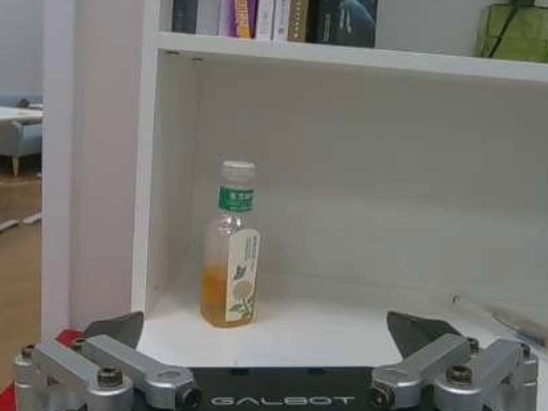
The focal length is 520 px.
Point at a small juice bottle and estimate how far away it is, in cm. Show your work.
Location: (230, 260)
Endpoints: (225, 327), (237, 162)
Span in the image = √((237 - 225)² + (327 - 162)²) = 165 px
Physical span ≈ 20.5 cm
Distance from the camera = focal length × physical span / span in the image = 520 × 20.5 / 165 = 64.6 cm
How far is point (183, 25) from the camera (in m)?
0.635
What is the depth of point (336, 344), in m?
0.639
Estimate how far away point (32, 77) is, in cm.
570.4
